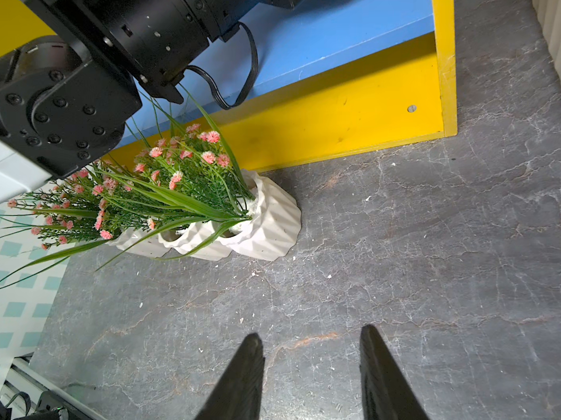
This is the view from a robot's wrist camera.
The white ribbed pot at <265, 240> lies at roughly thirty centimetres from the camera.
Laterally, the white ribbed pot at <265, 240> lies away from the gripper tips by five centimetres left.
